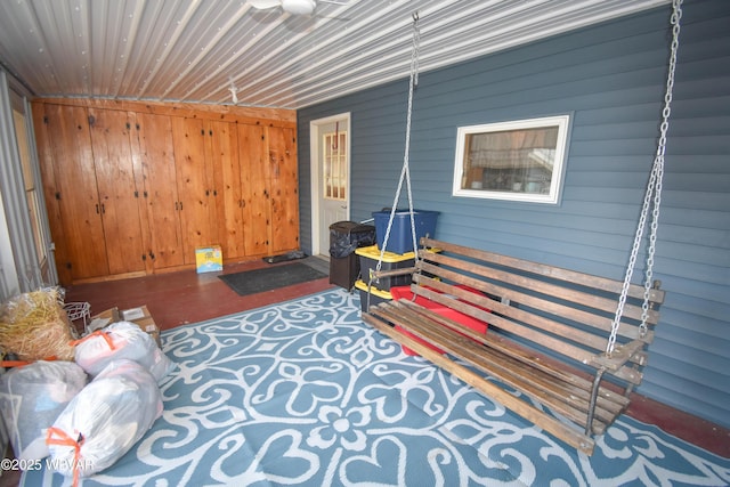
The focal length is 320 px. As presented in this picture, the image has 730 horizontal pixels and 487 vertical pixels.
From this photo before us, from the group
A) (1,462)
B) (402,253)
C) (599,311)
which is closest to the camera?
(1,462)

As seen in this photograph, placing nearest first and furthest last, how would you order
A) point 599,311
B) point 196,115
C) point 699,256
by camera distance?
point 699,256 < point 599,311 < point 196,115

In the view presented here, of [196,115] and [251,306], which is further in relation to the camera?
[196,115]

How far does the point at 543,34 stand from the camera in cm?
260

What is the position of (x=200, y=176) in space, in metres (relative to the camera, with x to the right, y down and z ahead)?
(-2.63, -1.07, 5.13)

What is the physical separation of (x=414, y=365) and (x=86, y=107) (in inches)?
206

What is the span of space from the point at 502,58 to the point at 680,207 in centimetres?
184

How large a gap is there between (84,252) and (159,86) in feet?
8.25

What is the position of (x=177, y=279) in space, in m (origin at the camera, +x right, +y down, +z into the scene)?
(-2.76, 0.54, 4.73)

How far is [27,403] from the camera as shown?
173 centimetres

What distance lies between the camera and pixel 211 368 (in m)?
2.54

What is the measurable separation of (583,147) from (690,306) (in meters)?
1.31

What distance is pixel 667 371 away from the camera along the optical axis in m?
2.27

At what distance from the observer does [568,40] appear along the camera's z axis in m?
2.51

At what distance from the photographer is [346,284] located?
13.8 feet

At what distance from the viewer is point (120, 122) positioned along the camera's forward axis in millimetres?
4480

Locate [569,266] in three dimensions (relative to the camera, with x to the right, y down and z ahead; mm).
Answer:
(1694, 189, 2662)

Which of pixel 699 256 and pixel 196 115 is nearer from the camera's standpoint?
pixel 699 256

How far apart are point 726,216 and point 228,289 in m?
4.76

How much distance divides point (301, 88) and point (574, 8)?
3.25m

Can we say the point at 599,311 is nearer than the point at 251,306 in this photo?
Yes

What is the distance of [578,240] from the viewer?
2598 mm

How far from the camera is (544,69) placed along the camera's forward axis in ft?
8.73
